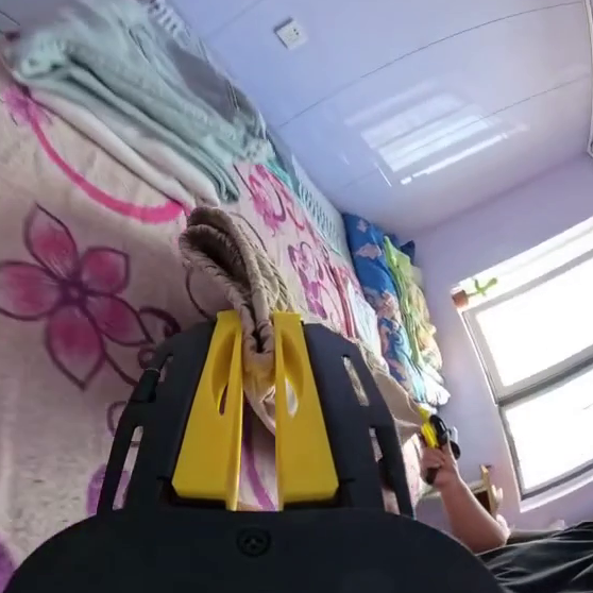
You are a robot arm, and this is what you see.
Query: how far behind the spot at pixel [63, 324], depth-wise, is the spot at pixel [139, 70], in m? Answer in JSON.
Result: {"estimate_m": 0.08}
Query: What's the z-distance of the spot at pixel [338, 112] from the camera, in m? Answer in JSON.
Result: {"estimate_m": 1.50}
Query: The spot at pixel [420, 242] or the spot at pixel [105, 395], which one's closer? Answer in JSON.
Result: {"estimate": "spot at pixel [105, 395]"}
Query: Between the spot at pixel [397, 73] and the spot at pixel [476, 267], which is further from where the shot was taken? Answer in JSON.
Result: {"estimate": "spot at pixel [476, 267]"}
